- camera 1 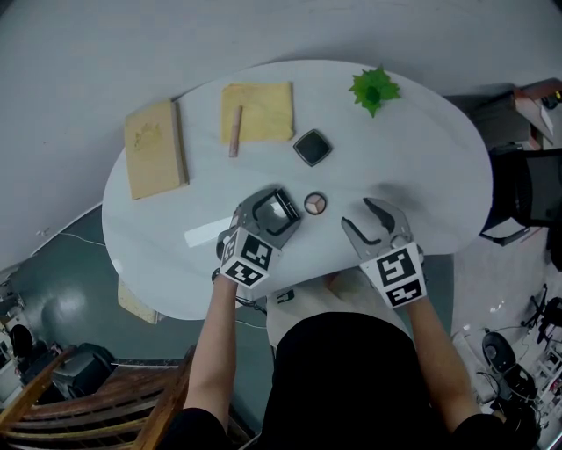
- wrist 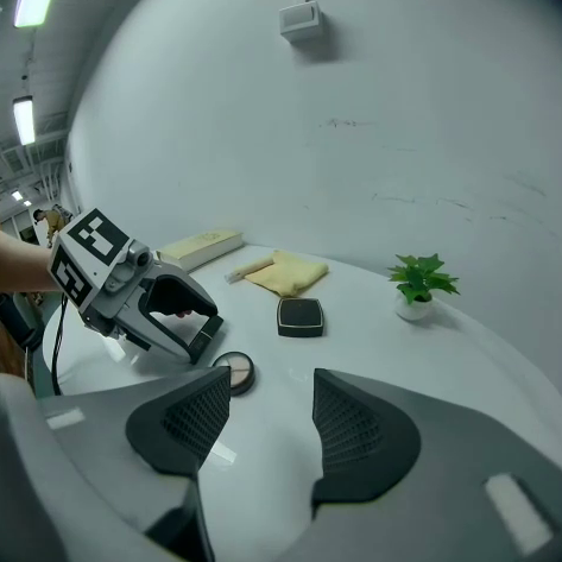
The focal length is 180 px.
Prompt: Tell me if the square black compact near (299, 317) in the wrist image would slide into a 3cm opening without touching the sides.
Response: no

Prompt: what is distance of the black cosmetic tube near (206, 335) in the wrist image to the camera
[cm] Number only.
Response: 21.8

